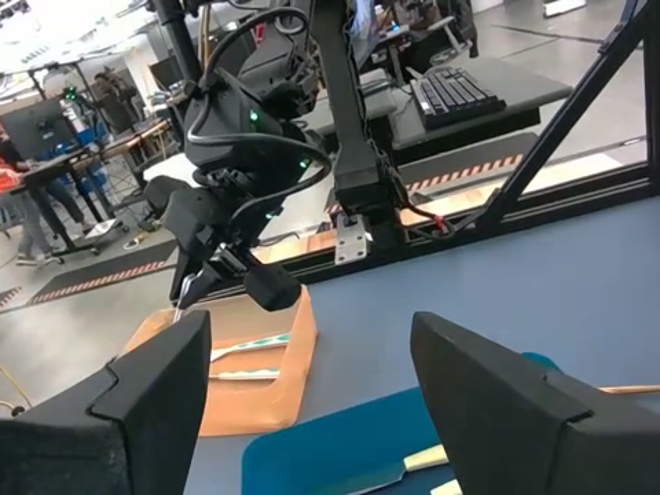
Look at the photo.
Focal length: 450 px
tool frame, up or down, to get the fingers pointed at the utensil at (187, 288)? Down.
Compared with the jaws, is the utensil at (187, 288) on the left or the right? Left.
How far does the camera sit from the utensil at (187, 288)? About 45.4 cm.
